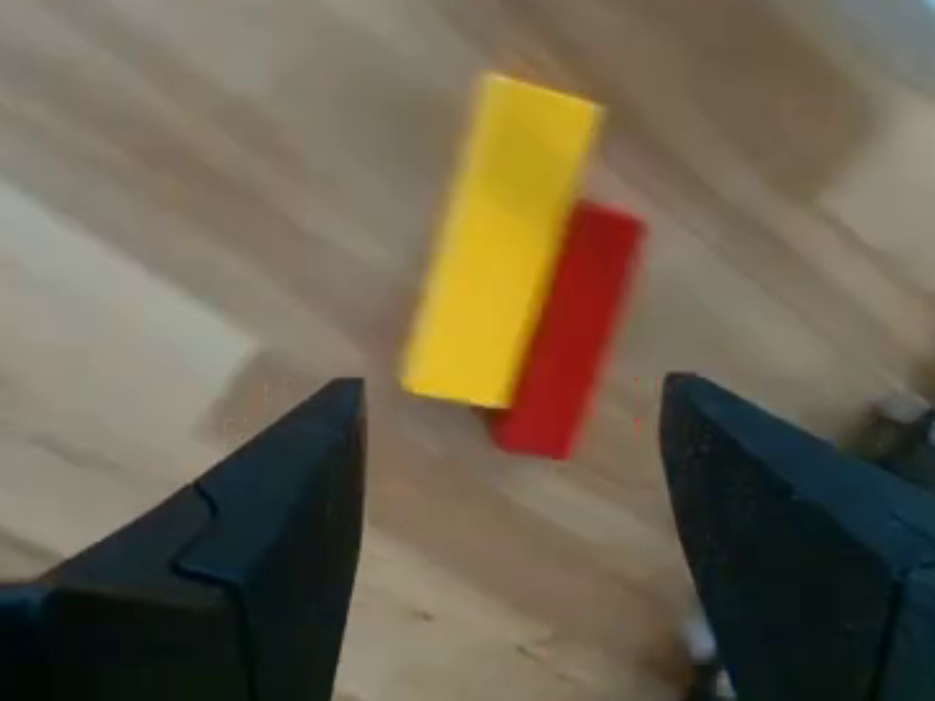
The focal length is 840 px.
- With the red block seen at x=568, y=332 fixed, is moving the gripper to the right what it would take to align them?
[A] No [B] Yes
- B
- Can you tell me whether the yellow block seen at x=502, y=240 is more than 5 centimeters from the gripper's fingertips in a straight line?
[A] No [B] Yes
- B
